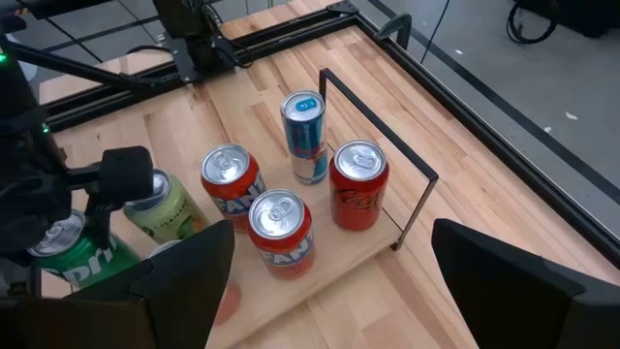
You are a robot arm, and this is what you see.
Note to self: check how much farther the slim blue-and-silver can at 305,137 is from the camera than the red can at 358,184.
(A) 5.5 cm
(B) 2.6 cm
(A) 5.5 cm

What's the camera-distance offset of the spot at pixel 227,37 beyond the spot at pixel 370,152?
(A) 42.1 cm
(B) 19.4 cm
(A) 42.1 cm

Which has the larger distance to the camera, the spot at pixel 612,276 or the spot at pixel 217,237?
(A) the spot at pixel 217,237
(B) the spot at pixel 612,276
(B) the spot at pixel 612,276

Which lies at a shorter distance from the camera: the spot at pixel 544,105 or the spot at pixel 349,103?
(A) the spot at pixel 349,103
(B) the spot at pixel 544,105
(A) the spot at pixel 349,103

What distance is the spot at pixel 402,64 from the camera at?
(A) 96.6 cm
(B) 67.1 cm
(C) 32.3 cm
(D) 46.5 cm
(B) 67.1 cm

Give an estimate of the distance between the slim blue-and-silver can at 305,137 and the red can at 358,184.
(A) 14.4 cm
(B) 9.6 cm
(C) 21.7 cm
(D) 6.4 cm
(B) 9.6 cm

